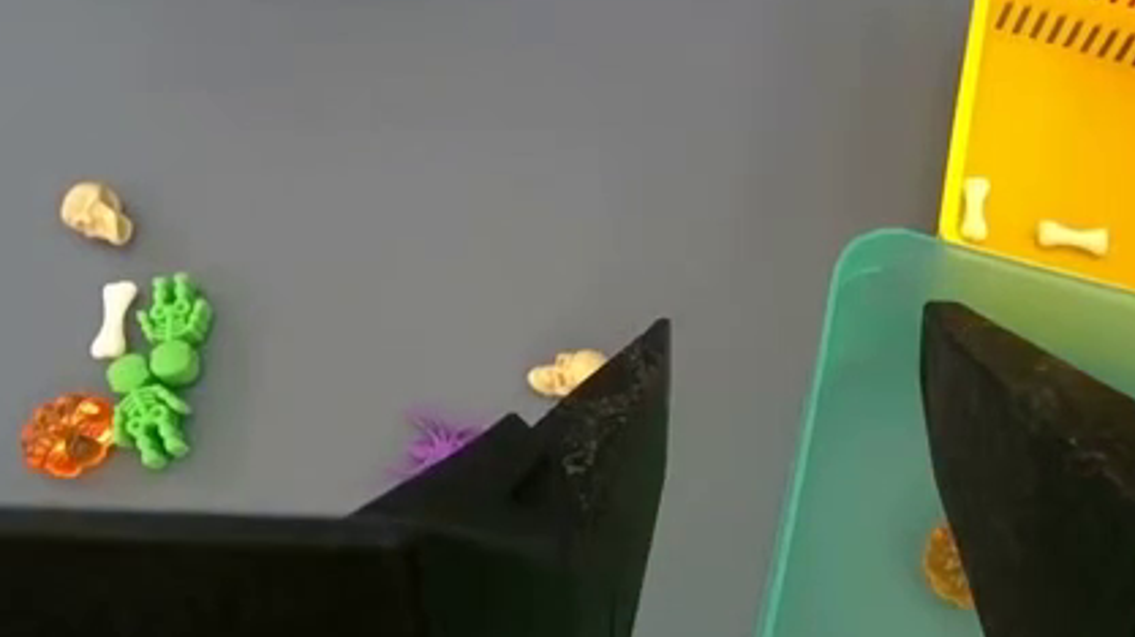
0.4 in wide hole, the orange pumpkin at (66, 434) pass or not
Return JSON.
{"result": false}
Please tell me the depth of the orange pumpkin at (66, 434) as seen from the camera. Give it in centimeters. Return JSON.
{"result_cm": 25}
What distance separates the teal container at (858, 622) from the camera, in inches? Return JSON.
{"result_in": 10}
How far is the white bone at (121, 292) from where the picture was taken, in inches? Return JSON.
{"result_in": 11}
